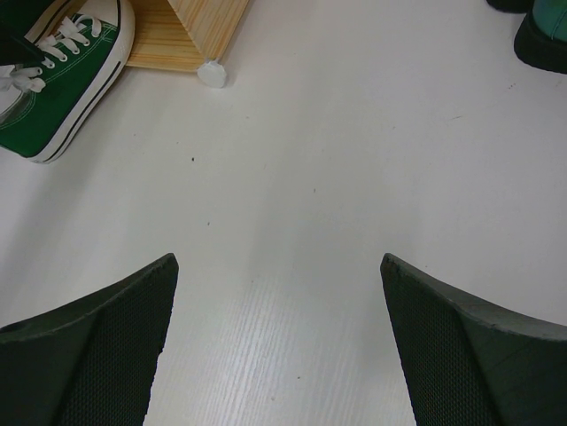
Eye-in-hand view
Query: Which sits further from the lens, the surface at [424, 358] or the surface at [543, 67]?
a: the surface at [424, 358]
b: the surface at [543, 67]
Result: b
Query: What's the z-distance of the surface at [377, 393] from the camera?
a: 148 mm
b: 278 mm
Result: b
Query: Which has more distance from the camera: the surface at [294, 237] or the surface at [73, 306]?
a: the surface at [73, 306]
b: the surface at [294, 237]
Result: b
Query: Please tell me the depth of the surface at [103, 271] as seen from the camera.
a: 233 mm
b: 384 mm
Result: b
Query: Please report the distance between the lens and the surface at [76, 134].
a: 220 mm
b: 475 mm
Result: b
Query: Measure the surface at [377, 393] to the surface at [76, 134], straight line.
a: 1007 mm
b: 485 mm
c: 2091 mm
d: 234 mm
Result: b
